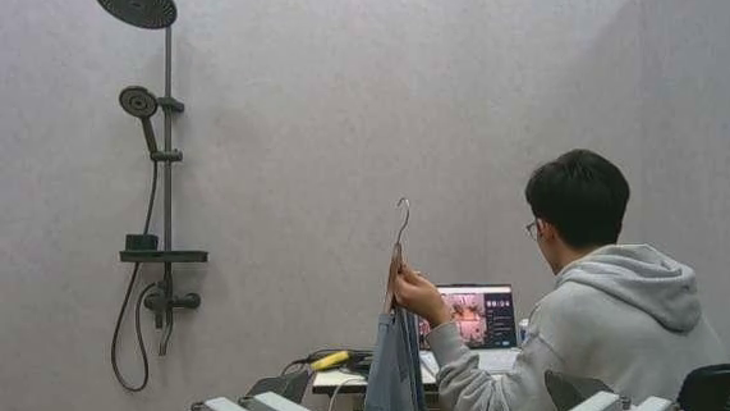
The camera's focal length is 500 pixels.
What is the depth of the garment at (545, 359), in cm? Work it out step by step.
True size ≈ 47.6 cm
Endpoints: (442, 401), (696, 300)
Apparent size = √((696 - 442)² + (401 - 300)²) = 273 px
Depth = focal length · true size / apparent size = 500 · 47.6 / 273 = 87.2 cm
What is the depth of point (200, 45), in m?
1.852
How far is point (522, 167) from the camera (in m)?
1.936
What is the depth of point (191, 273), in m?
1.850
